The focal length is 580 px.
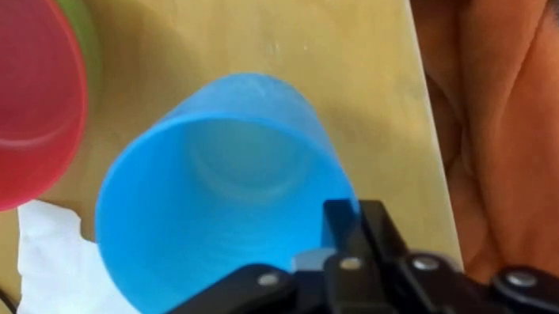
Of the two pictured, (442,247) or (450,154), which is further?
(450,154)

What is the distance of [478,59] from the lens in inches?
17.91

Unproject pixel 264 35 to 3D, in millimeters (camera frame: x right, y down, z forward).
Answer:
(-7, -55, 264)

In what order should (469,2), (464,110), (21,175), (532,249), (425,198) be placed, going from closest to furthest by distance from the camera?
(21,175)
(425,198)
(469,2)
(464,110)
(532,249)

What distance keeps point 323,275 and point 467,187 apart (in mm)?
440

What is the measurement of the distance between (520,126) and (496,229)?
0.11 meters

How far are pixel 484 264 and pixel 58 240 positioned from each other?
41.3 centimetres

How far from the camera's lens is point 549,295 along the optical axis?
0.382ft

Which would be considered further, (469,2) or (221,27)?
(469,2)

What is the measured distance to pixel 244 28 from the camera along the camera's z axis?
0.26m

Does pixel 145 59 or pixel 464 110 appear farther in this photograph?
pixel 464 110

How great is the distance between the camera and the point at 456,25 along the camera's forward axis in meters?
0.46

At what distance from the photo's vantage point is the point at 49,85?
10.70 inches

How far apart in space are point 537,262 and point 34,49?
47.1cm

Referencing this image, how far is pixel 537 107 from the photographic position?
0.47 meters

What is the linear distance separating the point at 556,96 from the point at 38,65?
376mm

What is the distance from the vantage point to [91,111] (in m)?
0.26

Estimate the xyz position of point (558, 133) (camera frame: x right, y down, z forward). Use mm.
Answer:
(219, -18, 473)

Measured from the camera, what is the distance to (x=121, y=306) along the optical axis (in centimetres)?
31.9

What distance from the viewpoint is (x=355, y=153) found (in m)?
0.28

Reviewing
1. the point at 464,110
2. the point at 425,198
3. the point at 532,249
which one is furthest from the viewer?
the point at 532,249

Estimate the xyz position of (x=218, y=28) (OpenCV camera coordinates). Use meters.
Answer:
(-0.028, -0.058, 0.264)

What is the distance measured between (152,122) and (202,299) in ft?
0.61
